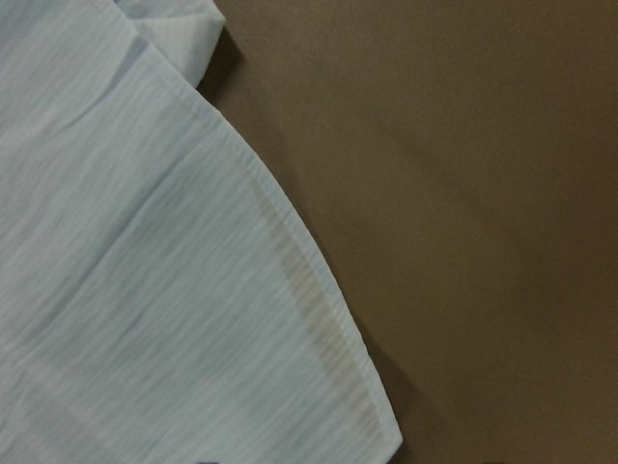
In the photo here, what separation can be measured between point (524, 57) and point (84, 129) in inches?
8.11

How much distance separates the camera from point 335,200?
199 millimetres

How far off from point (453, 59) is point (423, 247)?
0.08 m

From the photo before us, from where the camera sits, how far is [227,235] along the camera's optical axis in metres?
0.21

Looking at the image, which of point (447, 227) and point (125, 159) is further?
point (125, 159)

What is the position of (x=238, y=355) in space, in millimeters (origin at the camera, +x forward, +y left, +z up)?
(200, 32, -56)

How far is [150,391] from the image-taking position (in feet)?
0.68

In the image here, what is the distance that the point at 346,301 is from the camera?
195 mm

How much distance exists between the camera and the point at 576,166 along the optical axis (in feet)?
0.59

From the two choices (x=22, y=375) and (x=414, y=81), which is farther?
(x=22, y=375)

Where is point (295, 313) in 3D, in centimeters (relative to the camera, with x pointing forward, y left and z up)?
(19.6, 0.6, -3.6)

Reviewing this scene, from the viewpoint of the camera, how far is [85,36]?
0.23 meters

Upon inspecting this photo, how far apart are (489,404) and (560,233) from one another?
0.07 m

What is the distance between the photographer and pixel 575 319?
17.7 cm

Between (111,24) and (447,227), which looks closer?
(447,227)

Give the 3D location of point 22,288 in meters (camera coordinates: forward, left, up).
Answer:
(0.219, 0.141, -0.028)

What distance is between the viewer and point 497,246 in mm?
184

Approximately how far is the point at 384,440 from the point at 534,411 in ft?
0.20

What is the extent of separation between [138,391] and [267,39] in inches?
6.89

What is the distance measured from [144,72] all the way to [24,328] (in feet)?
0.45

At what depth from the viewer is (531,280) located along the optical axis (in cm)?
18.1
